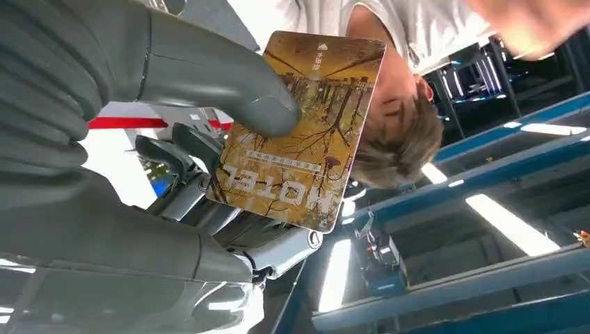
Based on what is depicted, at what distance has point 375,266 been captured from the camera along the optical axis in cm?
206.0

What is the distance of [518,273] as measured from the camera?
200.6 cm

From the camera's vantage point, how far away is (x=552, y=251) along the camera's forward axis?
1.993m

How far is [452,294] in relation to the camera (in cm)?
209.4

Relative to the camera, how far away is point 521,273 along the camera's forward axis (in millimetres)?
2006

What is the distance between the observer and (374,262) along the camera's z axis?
2.075 meters

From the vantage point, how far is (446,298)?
2.104 m
